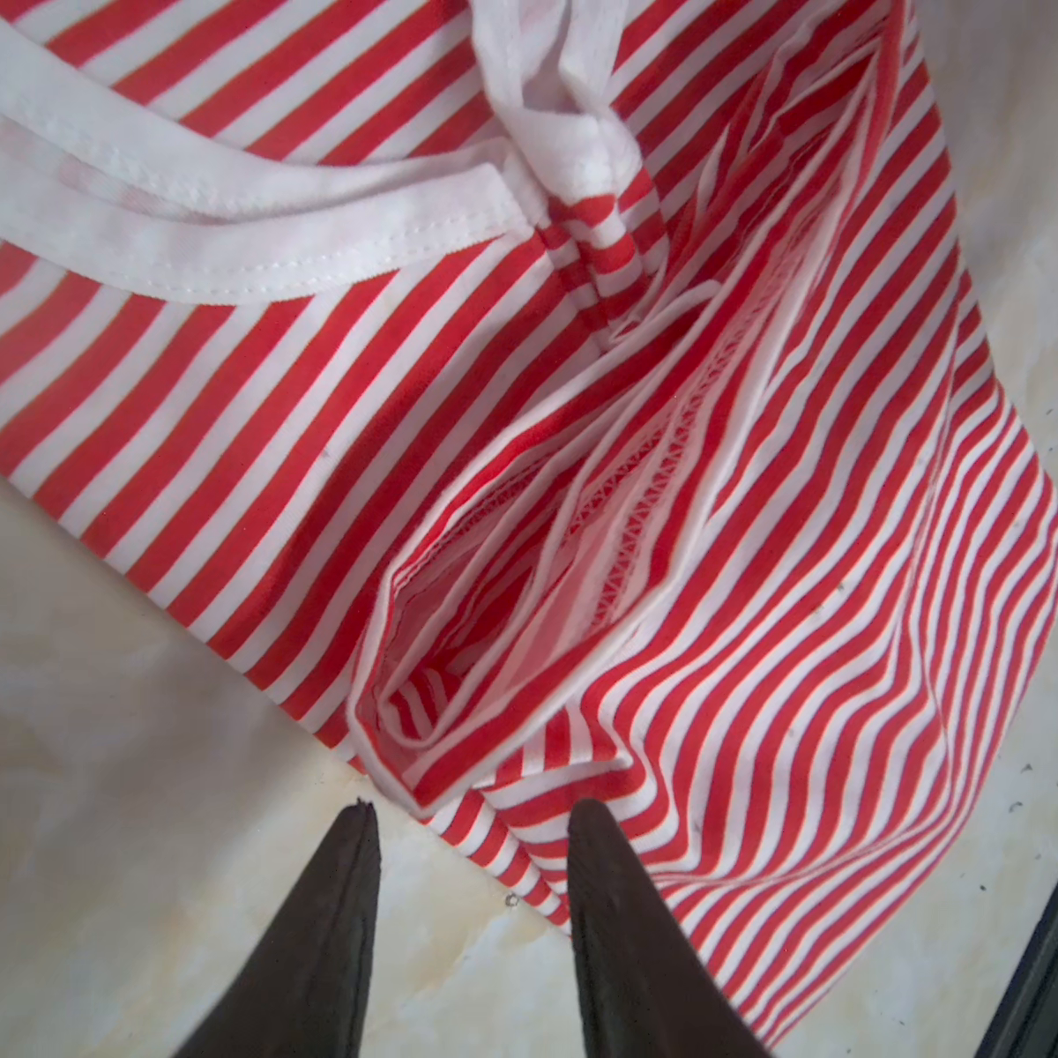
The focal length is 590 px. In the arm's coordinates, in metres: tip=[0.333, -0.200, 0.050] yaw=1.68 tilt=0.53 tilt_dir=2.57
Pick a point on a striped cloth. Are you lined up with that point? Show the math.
Striped cloth: pixel (461, 332)
Spot straight below the gripper: (403, 749)
Error right in the picture ≈ 0.012 m
Error up in the picture ≈ 0.084 m
Picture right, in the arm's axes = (cos(yaw), sin(yaw)) = (cos(1.68), sin(1.68)) = (-0.109, 0.994)
Picture up, in the arm's axes = (-sin(yaw), cos(yaw)) = (-0.994, -0.109)
Move = error right × picture right + error up × picture up = 0.012 × (-0.109, 0.994) + 0.084 × (-0.994, -0.109) = (-0.085, 0.003) m
Target = tip + move = (0.333, -0.200) + (-0.085, 0.003) = (0.248, -0.197) m
Distance to move = √((-0.085)² + 0.003²) = 0.085 m
Lined up (within 0.02 m)? 0.085 ≥ 0.02, so no
